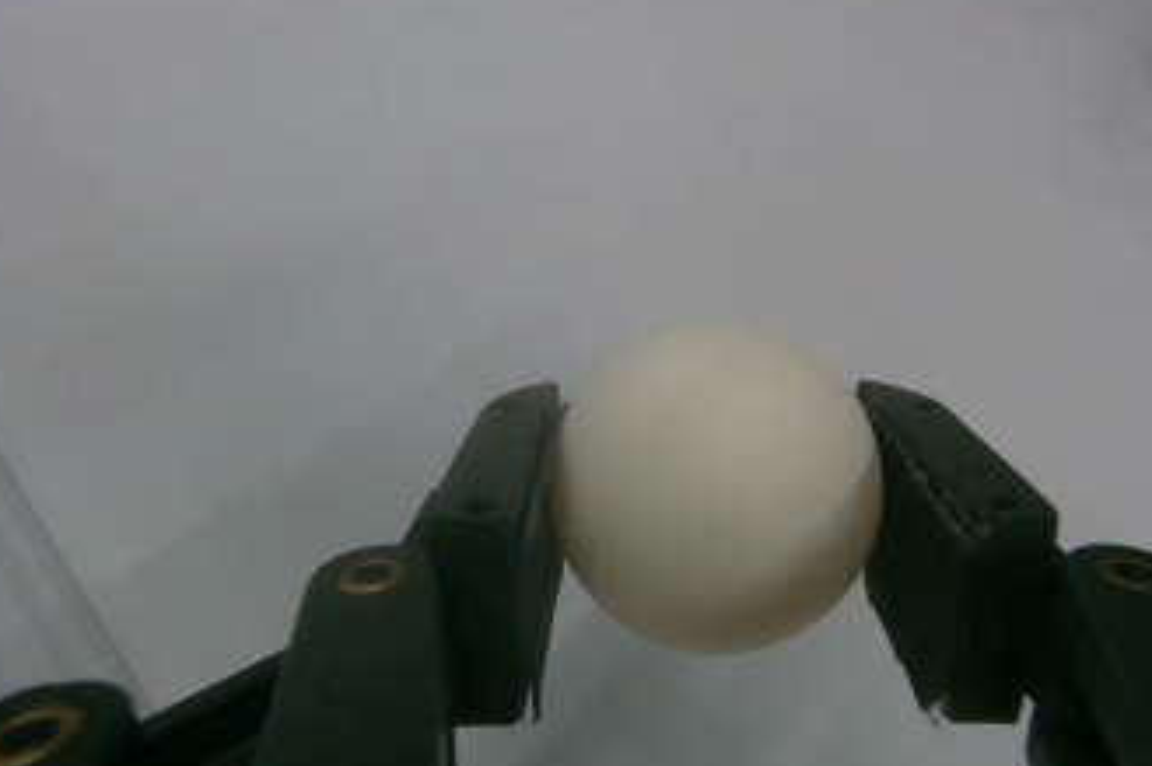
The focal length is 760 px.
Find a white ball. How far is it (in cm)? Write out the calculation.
Location: (719, 459)
Opposite edges: (554, 487), (880, 487)
Size in pixels = 880 - 554 = 326 px
True size: about 3.3 cm
Distance from the camera = focal length * true size / size in pixels = 760 * 3.3 / 326 = 7.7 cm
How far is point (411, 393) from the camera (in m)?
0.164
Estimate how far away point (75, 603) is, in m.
0.131
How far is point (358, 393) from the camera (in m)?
0.162
